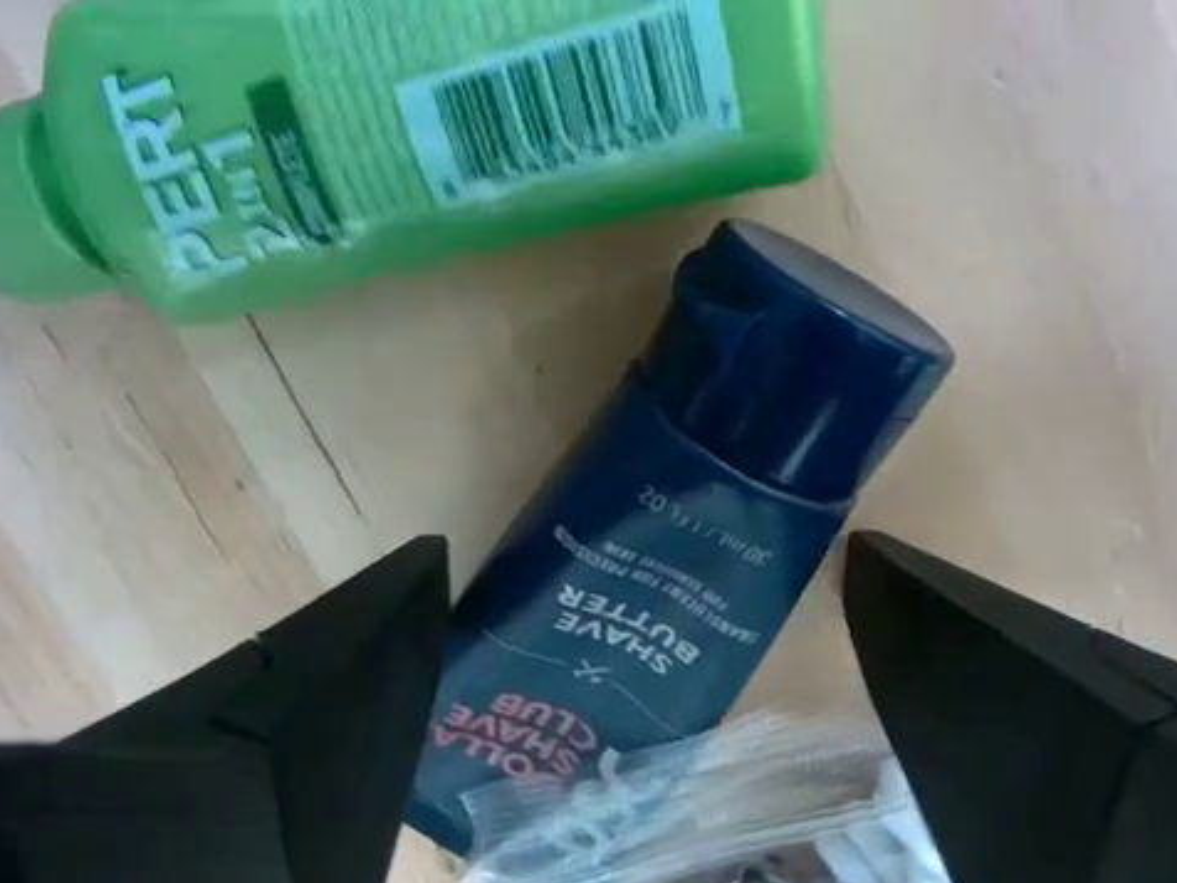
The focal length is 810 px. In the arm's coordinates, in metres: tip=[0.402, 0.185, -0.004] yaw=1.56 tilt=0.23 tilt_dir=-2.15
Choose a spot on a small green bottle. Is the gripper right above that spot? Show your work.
Small green bottle: pixel (396, 134)
Going straight down, the gripper lands at: (665, 579)
Offset right in the picture ≈ -0.024 m
Offset up in the picture ≈ 0.054 m
Picture right, in the arm's axes = (cos(yaw), sin(yaw)) = (cos(1.56), sin(1.56)) = (0.011, 1.000)
Picture up, in the arm's axes = (-sin(yaw), cos(yaw)) = (-1.000, 0.011)
Move = offset right · picture right + offset up · picture up = -0.024 · (0.011, 1.000) + 0.054 · (-1.000, 0.011) = (-0.054, -0.023) m
Target = tip + move = (0.402, 0.185) + (-0.054, -0.023) = (0.348, 0.162) m
Length of the move = √((-0.054)² + (-0.023)²) = 0.059 m
Lined up (within 0.02 m)? 0.059 ≥ 0.02, so no
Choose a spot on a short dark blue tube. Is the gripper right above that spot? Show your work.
Short dark blue tube: pixel (691, 545)
Going straight down, the gripper lands at: (665, 579)
Offset right in the picture ≈ 0.005 m
Offset up in the picture ≈ 0.014 m
Picture right, in the arm's axes = (cos(yaw), sin(yaw)) = (cos(1.56), sin(1.56)) = (0.011, 1.000)
Picture up, in the arm's axes = (-sin(yaw), cos(yaw)) = (-1.000, 0.011)
Move = offset right · picture right + offset up · picture up = 0.005 · (0.011, 1.000) + 0.014 · (-1.000, 0.011) = (-0.014, 0.005) m
Target = tip + move = (0.402, 0.185) + (-0.014, 0.005) = (0.388, 0.190) m
Length of the move = √((-0.014)² + 0.005²) = 0.015 m
Lined up (within 0.02 m)? 0.015 < 0.02, so yes
